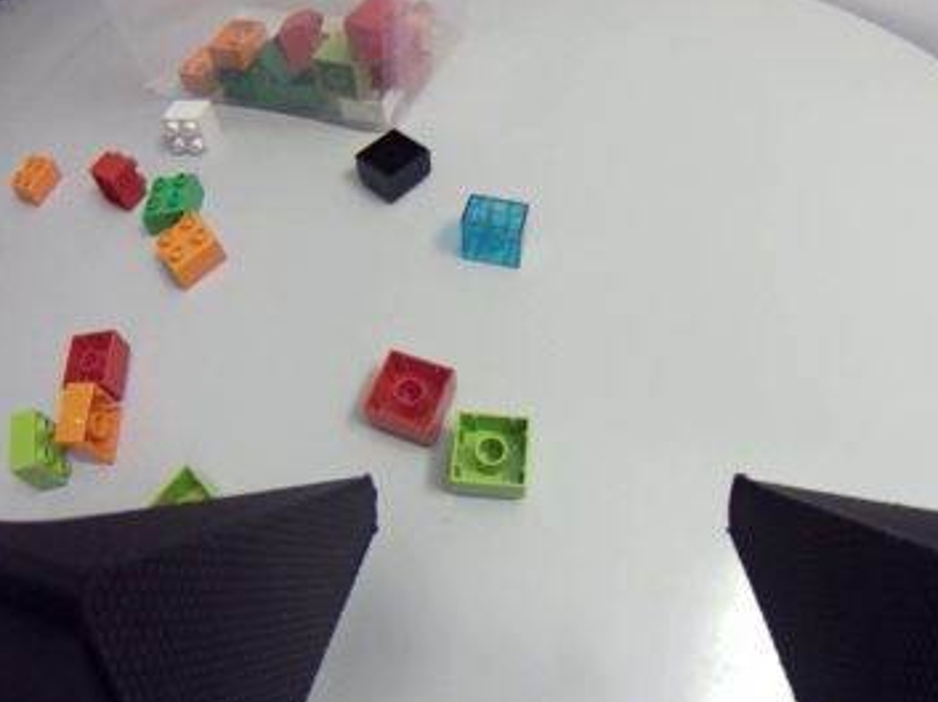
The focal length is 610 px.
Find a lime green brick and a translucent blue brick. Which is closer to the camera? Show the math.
Lime green brick: at (487, 456), depth: about 25.8 cm
Translucent blue brick: at (492, 222), depth: about 30.0 cm
Comparison: 25.8 < 30.0
Closer to the camera: lime green brick
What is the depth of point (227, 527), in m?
0.060
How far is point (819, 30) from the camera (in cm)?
50.4
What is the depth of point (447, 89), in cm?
39.4
